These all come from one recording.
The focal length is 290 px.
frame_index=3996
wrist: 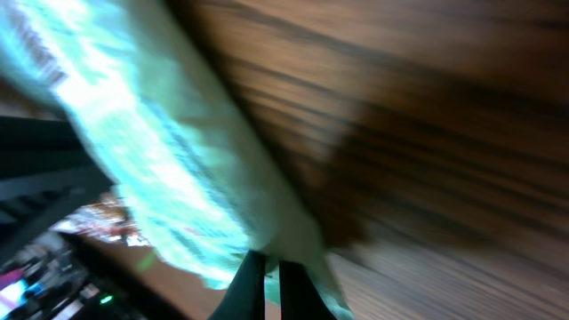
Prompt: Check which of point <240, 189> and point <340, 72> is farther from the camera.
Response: point <240, 189>

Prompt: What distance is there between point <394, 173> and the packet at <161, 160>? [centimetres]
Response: 5.8

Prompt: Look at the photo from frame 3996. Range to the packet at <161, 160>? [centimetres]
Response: 7.6

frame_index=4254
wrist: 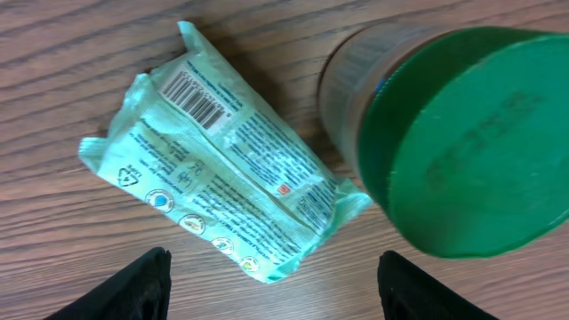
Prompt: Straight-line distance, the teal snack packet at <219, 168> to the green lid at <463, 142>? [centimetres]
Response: 9.5

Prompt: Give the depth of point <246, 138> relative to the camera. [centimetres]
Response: 12.8

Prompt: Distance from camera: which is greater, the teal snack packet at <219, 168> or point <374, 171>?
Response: teal snack packet at <219, 168>

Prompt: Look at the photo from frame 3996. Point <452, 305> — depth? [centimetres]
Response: 7.9

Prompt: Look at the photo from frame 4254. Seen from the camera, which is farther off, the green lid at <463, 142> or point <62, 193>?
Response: point <62, 193>

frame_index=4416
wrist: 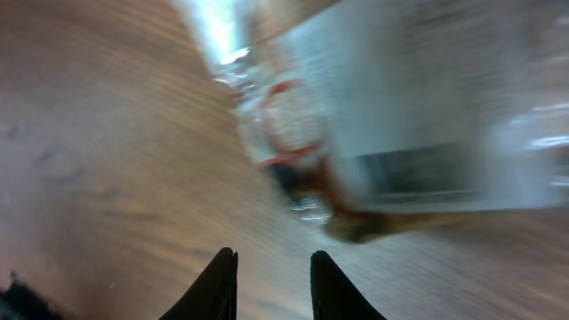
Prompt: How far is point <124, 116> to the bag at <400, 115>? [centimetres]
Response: 12.8

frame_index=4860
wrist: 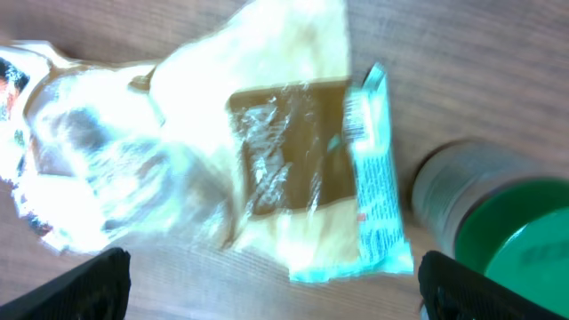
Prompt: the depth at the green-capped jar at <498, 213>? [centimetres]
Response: 11.9

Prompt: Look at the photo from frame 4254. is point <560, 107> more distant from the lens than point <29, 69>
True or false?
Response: False

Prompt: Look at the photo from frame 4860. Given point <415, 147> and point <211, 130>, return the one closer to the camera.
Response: point <211, 130>

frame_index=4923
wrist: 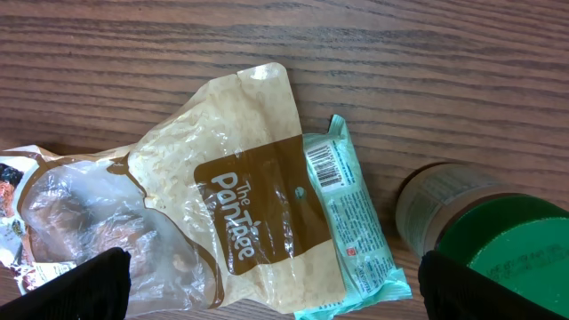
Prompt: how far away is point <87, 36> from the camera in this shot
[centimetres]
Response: 17.9

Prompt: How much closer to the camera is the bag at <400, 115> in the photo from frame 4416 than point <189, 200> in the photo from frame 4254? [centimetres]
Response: 4.4

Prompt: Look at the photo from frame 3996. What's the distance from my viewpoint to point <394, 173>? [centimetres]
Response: 6.4

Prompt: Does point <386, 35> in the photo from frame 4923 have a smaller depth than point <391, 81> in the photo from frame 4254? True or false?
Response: False

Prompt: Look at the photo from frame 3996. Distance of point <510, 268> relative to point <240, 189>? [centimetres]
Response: 6.5

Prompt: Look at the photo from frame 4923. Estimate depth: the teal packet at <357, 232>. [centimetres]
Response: 17.9

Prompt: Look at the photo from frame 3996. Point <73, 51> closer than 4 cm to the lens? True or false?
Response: False

